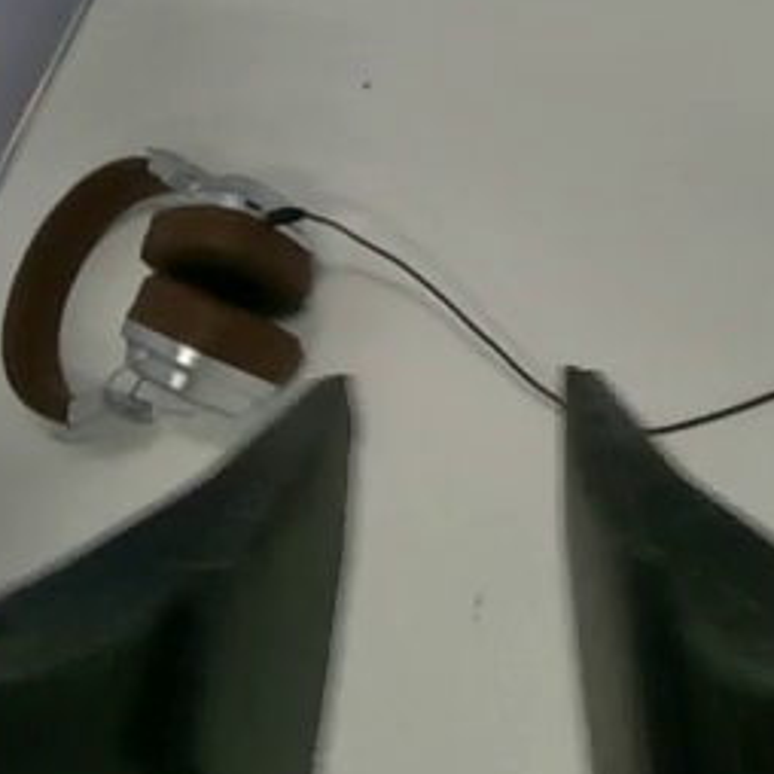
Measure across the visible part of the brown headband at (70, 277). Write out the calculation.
Actual size ≈ 14.1 cm
Edge pixels: (20, 397), (121, 159)
Size in pixels = √((121 − 20)² + (397 − 159)²) = 259 px
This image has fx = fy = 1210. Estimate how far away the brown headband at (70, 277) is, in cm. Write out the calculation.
Depth = focal length × actual size / size in pixels = 1210 × 14.1 / 259 = 65.9 cm
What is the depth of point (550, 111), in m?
0.571
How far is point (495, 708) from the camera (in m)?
0.466
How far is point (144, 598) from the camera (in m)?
0.080
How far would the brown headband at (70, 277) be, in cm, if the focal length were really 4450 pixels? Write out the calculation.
Depth = focal length × actual size / size in pixels = 4450 × 14.1 / 259 = 242.3 cm
